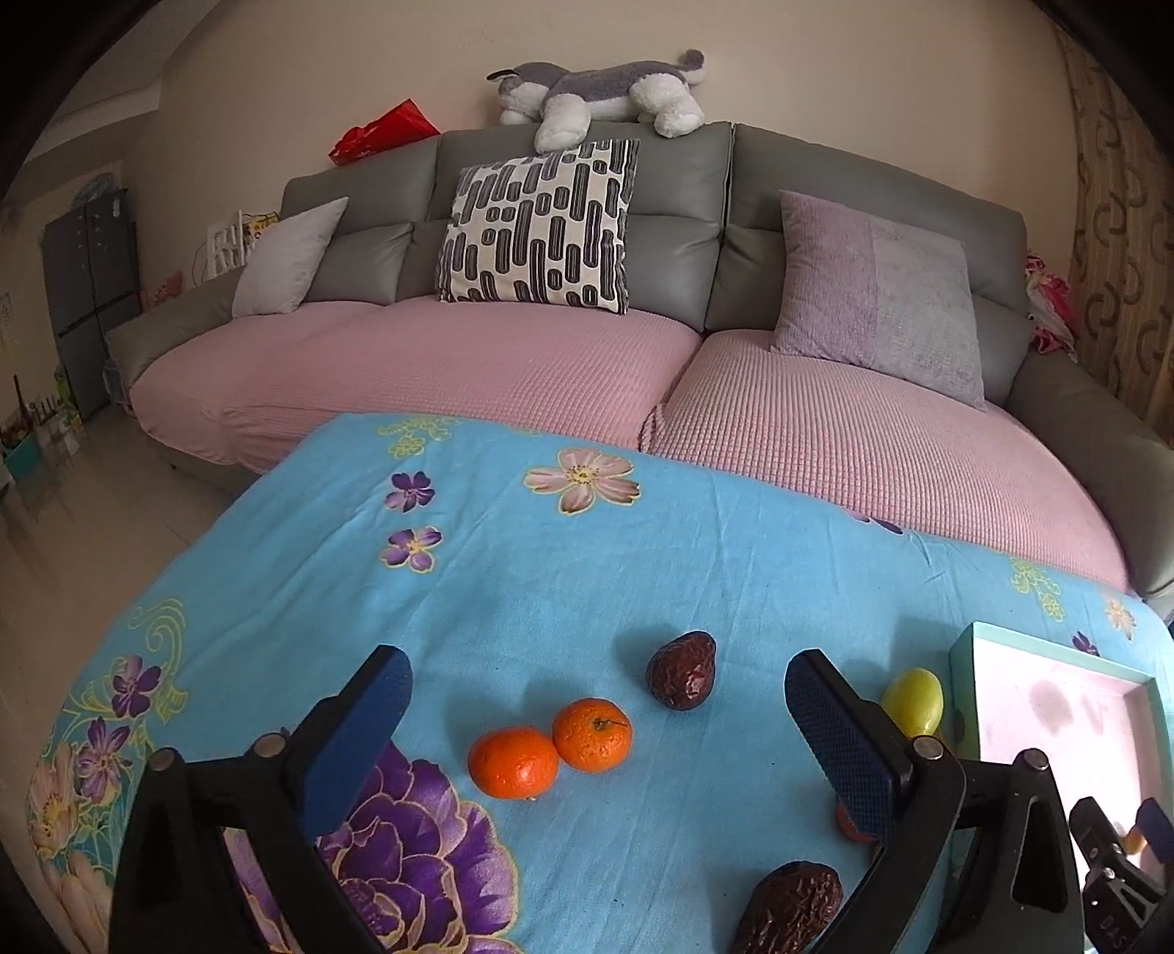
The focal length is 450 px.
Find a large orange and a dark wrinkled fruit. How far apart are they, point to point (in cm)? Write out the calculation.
Large orange: at (593, 730), depth ≈ 18.0 cm
Dark wrinkled fruit: at (682, 671), depth ≈ 20.2 cm
Offset across the image ≈ 4.7 cm
Depth offset = 20.2 − 18.0 = 2.2 cm
Total distance = √(offset across the image² + depth offset²) = √(4.7² + 2.2²) = 5.2 cm
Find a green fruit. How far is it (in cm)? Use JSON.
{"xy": [910, 700], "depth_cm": 17.9}
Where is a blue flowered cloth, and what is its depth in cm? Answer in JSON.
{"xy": [527, 568], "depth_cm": 27.8}
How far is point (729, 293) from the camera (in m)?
0.797
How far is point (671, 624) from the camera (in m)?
0.252
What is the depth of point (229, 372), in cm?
66.6
